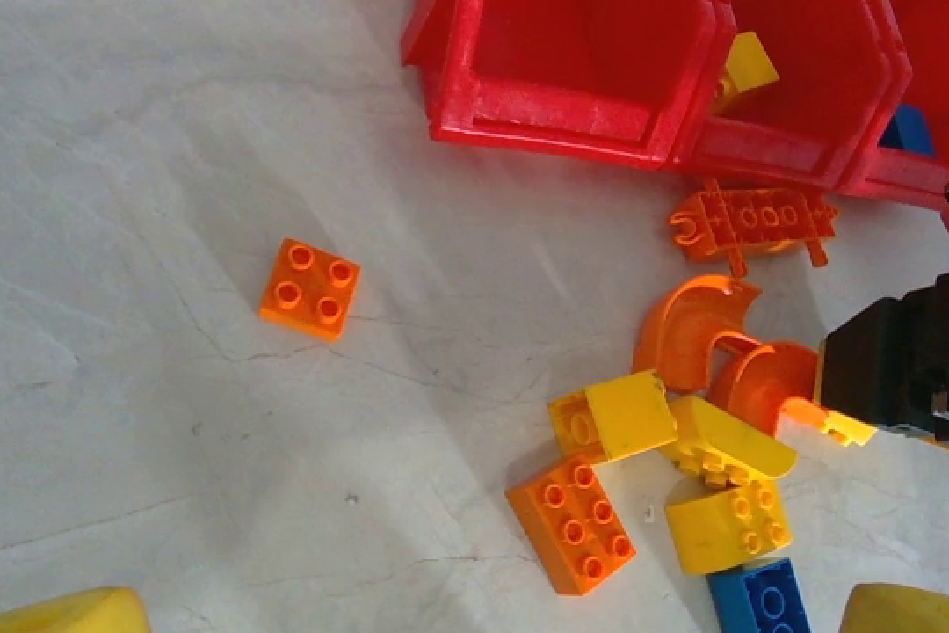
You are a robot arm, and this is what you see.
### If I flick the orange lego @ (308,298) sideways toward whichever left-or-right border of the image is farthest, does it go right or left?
right

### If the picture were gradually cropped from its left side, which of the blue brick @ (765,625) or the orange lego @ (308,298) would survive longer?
the blue brick

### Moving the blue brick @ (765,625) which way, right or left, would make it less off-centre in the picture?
left

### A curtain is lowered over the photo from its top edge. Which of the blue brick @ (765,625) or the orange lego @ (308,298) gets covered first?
the orange lego

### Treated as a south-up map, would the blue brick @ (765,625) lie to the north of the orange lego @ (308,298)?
yes

